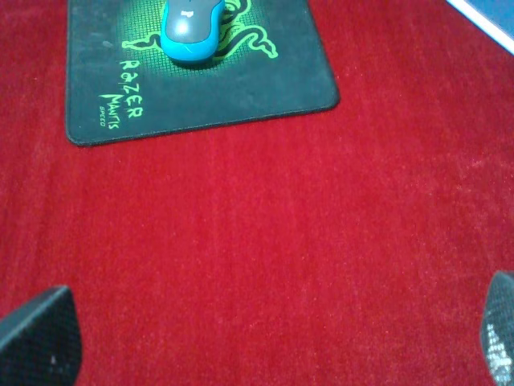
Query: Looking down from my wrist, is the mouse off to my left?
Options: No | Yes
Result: Yes
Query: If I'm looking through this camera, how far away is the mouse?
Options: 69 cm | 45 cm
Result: 45 cm
